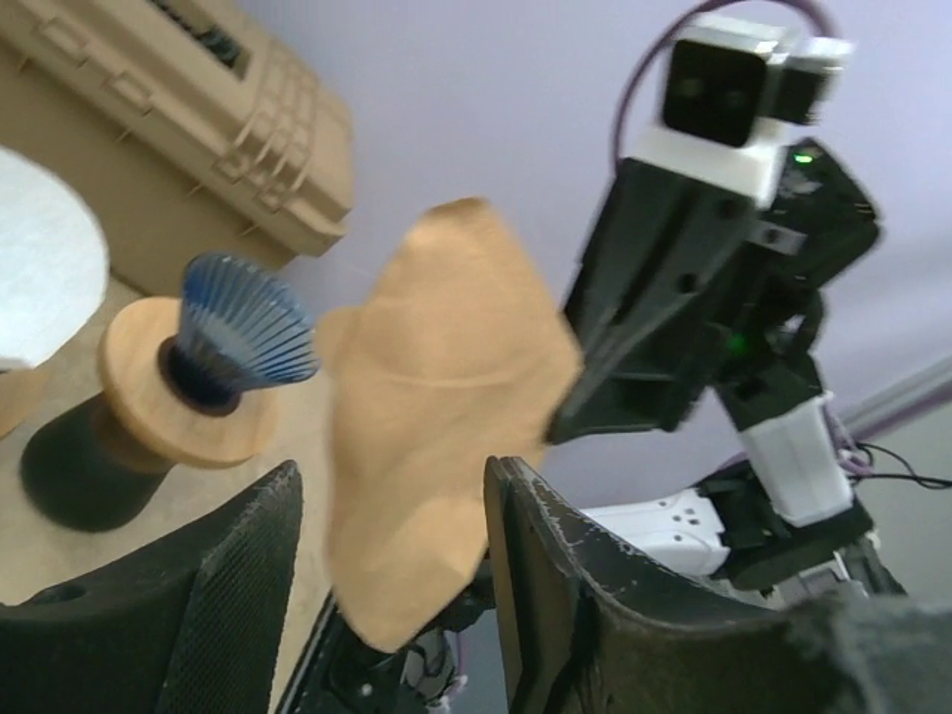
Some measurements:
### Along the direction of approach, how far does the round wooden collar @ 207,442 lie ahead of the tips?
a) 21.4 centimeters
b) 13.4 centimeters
b

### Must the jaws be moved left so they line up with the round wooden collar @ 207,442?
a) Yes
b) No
a

